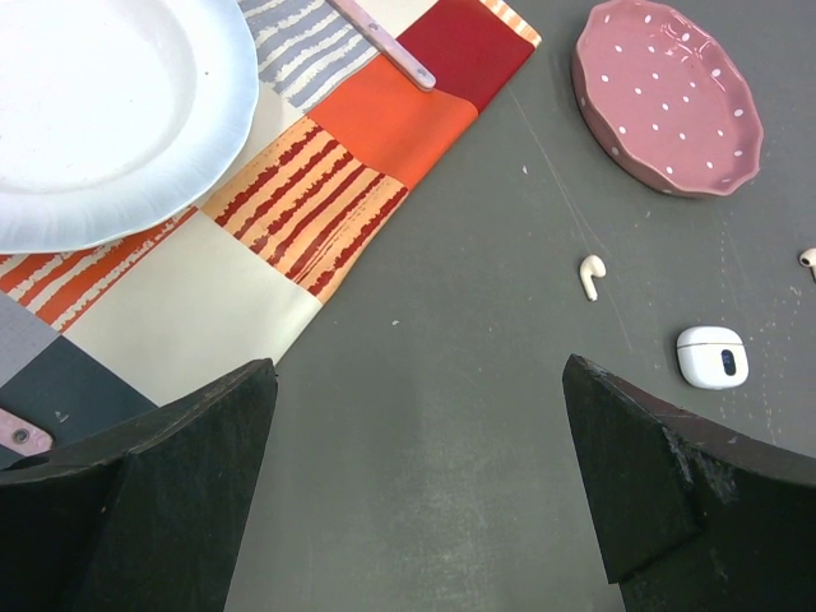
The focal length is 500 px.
The width across the charging case works out to 5.0 centimeters.
The pink dish lies at roughly 43.3 centimeters from the camera.
The camera is separated from the earbud at x=593, y=267 by 35.1 centimeters.
From the camera's viewpoint, the farther of the placemat at x=171, y=305 and the charging case is the charging case.
